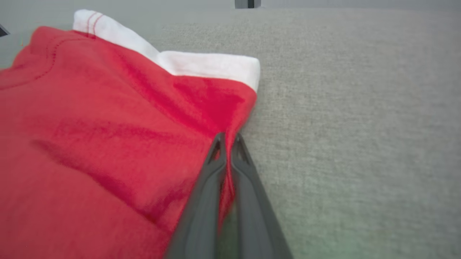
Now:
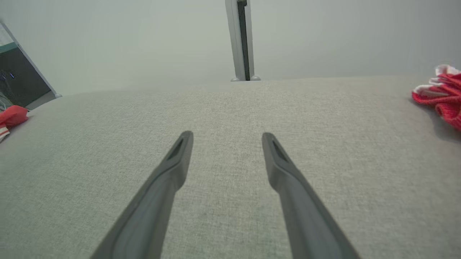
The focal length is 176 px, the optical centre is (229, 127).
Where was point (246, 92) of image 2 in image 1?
[253, 27]
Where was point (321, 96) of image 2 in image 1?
[390, 39]
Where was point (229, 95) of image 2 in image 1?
[224, 31]
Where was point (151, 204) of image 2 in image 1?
on the gripper
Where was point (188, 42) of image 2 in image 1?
out of view
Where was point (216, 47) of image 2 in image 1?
out of view
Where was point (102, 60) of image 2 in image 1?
out of view
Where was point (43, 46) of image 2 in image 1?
out of view
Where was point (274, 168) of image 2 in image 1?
on the gripper
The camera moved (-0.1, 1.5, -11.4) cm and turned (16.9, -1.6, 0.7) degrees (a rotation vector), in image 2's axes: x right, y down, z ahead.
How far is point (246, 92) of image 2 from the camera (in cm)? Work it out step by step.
Same point in image 1: (253, 27)
Lens distortion: small
Without the rotation = (253, 27) rotated by (-16.9, 1.6, -0.7) degrees = (254, 87)
Shift in x = 254 - 246 = 8 px, too small to triangulate
Depth by eye: about 31.8 cm
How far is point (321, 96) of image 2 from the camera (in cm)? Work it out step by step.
Same point in image 1: (390, 39)
Lens distortion: too large to triangulate
Depth by eye: about 27.1 cm
